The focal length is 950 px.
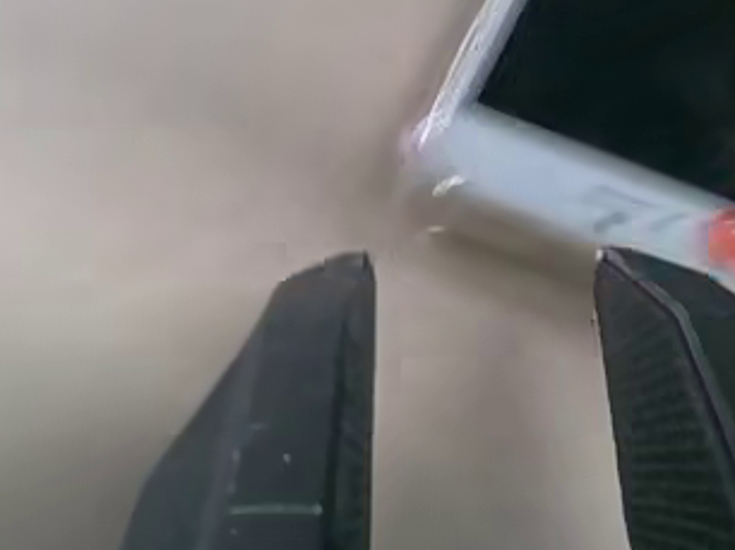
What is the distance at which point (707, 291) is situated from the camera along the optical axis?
0.255ft

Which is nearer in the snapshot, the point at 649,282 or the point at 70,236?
the point at 649,282

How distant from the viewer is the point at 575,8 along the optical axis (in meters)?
0.152

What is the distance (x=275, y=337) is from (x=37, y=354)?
4.4 cm

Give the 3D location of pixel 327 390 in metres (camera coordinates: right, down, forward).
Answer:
(-0.003, 0.008, 0.068)

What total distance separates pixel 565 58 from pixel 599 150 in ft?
0.062

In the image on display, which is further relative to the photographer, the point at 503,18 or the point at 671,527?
the point at 503,18

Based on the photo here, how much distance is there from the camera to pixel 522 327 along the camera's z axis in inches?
4.77

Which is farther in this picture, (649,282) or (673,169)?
(673,169)

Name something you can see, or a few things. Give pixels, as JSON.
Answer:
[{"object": "clear plastic phone case", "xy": [452, 159]}]

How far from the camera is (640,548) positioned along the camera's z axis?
0.076 meters

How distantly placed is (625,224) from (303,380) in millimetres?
71

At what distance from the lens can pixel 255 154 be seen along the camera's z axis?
0.433 ft

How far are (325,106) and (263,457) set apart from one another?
8.6 cm

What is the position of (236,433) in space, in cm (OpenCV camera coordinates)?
(-0.9, 1.1, 6.5)

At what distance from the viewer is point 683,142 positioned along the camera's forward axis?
13.8 centimetres

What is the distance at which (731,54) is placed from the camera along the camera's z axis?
15.1 centimetres

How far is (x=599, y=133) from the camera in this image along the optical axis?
0.447ft
